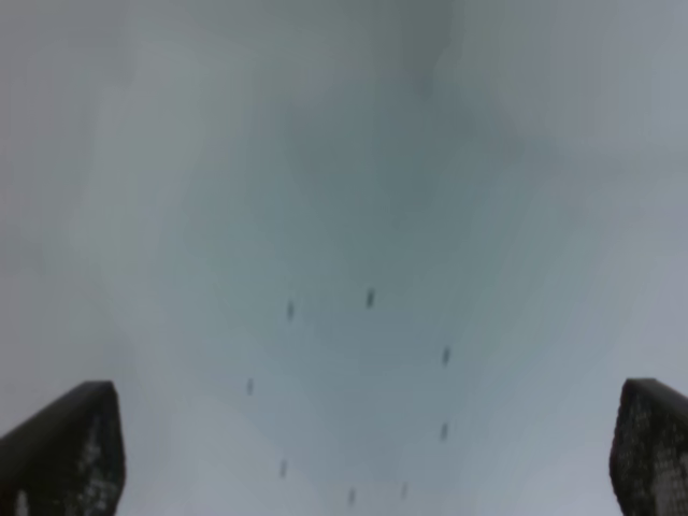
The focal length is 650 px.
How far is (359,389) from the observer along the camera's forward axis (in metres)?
0.26

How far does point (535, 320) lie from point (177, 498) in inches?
6.46

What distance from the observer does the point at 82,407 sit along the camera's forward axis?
10.2cm

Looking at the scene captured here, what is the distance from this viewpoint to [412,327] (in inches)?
10.18

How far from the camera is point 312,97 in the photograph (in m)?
0.25

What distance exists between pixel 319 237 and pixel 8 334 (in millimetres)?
134

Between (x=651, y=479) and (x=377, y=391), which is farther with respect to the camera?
(x=377, y=391)

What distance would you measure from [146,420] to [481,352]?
0.14 meters

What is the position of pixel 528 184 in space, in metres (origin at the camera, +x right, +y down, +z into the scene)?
(0.069, -0.028, 0.248)

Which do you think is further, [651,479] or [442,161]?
[442,161]

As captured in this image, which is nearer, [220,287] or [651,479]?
[651,479]

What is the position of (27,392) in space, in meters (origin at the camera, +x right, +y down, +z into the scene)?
(-0.132, 0.055, 0.273)

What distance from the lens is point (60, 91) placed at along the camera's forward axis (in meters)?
0.25

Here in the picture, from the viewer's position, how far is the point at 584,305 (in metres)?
0.25

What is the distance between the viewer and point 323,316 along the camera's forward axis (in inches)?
10.24

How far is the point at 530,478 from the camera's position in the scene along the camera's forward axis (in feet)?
0.87

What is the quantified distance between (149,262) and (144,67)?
0.247ft

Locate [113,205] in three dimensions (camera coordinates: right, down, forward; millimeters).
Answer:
(-92, -21, 259)

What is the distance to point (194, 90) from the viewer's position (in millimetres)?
251

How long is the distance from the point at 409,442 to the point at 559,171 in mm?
122

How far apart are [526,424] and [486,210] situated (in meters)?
0.09
